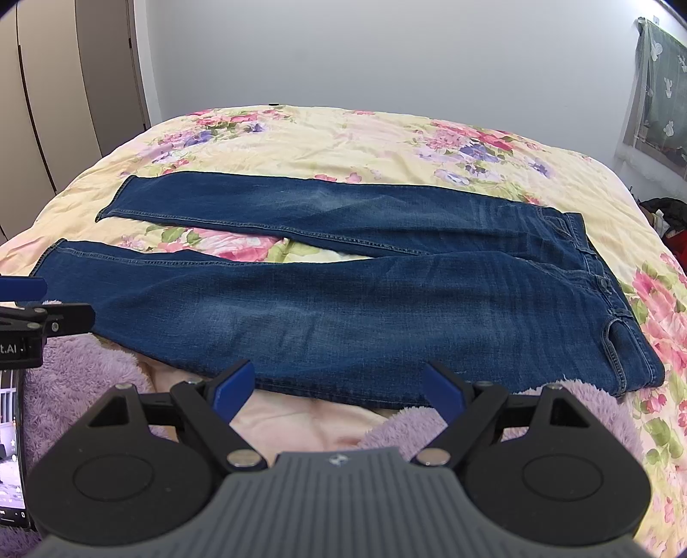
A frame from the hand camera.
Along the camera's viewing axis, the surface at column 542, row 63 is 52 inches out.
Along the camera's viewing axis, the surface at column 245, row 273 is 16 inches out.
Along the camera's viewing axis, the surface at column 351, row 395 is 12 inches out.
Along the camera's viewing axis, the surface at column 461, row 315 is 14 inches out.
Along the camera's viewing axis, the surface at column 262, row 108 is 42 inches out.
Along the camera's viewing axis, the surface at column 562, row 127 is 61 inches out.
